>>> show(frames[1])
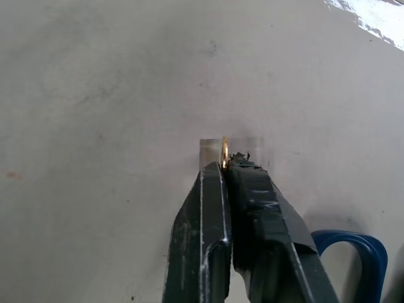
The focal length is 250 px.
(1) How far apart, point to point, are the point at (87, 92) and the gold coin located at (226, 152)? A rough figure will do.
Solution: ~0.08 m
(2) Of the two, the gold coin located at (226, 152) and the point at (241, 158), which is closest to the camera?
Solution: The point at (241, 158)
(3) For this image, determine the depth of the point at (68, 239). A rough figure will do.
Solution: ~0.11 m
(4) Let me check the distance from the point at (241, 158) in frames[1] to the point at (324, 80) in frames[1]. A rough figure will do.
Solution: ~0.08 m
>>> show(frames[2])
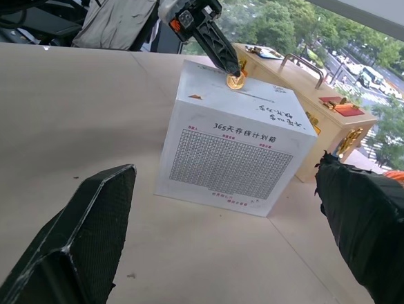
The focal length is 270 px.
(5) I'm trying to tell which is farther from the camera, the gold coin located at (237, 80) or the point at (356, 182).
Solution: The gold coin located at (237, 80)
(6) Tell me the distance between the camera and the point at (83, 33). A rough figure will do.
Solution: ~0.95 m
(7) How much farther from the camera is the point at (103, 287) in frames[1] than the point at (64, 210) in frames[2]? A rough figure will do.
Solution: 0.04 m
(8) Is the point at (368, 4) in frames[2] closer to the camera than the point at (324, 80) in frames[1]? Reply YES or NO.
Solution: NO
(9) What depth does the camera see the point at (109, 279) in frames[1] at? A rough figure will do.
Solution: ~0.10 m
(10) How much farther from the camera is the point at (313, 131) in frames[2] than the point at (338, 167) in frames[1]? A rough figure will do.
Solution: 0.20 m
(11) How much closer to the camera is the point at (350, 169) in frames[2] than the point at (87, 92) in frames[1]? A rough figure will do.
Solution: 0.04 m
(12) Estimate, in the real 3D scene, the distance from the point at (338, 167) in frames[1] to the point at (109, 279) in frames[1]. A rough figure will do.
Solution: ~0.12 m
